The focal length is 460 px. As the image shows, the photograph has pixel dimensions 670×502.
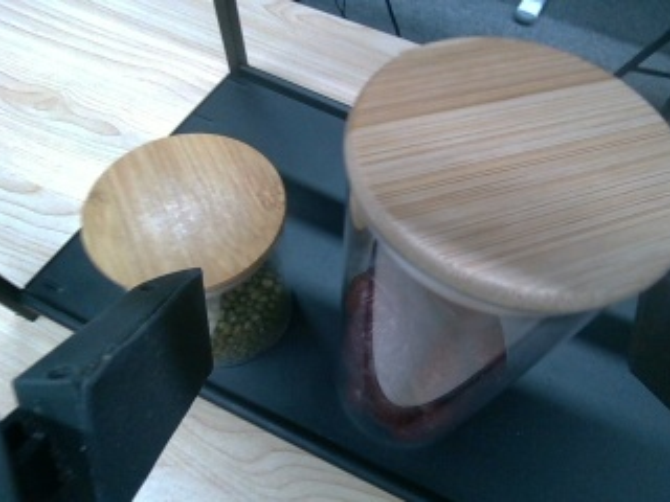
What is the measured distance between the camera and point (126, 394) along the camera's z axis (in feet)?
0.21

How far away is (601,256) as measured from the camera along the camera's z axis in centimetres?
7.8

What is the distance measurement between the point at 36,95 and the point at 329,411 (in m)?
0.30

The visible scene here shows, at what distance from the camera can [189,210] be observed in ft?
0.54

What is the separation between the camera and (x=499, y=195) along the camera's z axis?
0.09 meters

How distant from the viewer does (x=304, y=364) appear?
230 millimetres

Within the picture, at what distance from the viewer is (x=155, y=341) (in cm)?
7.1

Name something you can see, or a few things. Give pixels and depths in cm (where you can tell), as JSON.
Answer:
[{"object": "tall glass jar", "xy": [436, 354]}, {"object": "wooden lid", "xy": [520, 166], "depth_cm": 8.8}]

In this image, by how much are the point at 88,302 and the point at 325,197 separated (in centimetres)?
14.0

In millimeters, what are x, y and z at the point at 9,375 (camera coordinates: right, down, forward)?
(-156, 60, 234)

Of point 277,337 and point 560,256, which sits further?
point 277,337

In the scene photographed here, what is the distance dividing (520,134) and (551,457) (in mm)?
182

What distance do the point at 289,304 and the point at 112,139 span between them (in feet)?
0.59

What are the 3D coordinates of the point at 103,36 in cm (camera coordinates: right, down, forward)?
(-18.0, -16.8, 37.1)

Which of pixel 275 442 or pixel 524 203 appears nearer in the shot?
pixel 524 203

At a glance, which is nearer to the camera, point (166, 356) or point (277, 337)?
point (166, 356)

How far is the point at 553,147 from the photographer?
91 mm

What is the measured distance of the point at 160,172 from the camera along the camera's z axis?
0.563 ft
